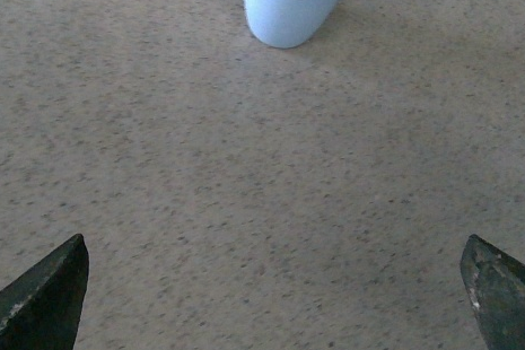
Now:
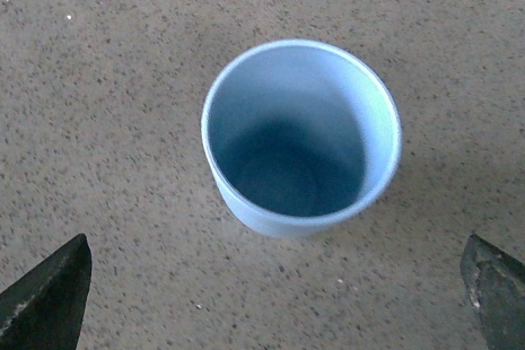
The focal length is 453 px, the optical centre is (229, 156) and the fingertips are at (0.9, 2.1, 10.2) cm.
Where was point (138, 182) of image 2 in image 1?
[174, 3]
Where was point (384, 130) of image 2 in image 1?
out of view
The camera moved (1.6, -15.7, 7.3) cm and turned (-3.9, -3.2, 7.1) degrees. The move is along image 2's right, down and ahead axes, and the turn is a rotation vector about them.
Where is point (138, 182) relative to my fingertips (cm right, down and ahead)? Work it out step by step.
In image 1: (174, 3)
Lens distortion: small
Without the rotation = (174, 3) rotated by (3.9, 3.2, -7.1) degrees = (178, -24)
Shift in y = -24 - 182 = -206 px
Pixels from centre = -24 - 156 = -180 px
Depth = (focal length × move down - pixels from centre × move ahead) / shift = (453 × (-15.7) - (-180) × 7.3) / (-206) = (-7112.1 - (-1314)) / (-206) = -5798.1 / (-206) = 28.1 cm
Right of the camera = (x - centre x) × depth / focal length = (138 - 229) × 28.1 / 453 = -5.6 cm
Down from the camera = (y - centre y) × depth / focal length = (182 - 156) × 28.1 / 453 = 1.6 cm
From the fingertips = (right, down, depth) - fingertips = (-5.6, 1.6, 28.1) - (0.9, 2.1, 10.2) = (-6.5, -0.5, 17.9) cm
If I closed now, would that point be between the fingertips? no
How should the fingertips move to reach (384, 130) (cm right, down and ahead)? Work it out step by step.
In image 1: out of view, so can't triangulate
Estimated depth ≈ 18.7 cm
Right of the camera = (x - centre x) × depth / focal length = (384 - 229) × 18.7 / 453 = 6.4 cm
Down from the camera = (y - centre y) × depth / focal length = (130 - 156) × 18.7 / 453 = -1.1 cm
From the fingertips = (right, down, depth) - fingertips = (6.4, -1.1, 18.7) - (0.9, 2.1, 10.2) = (5.5, -3.2, 8.5) cm
If I closed now, would that point be between the fingertips? no
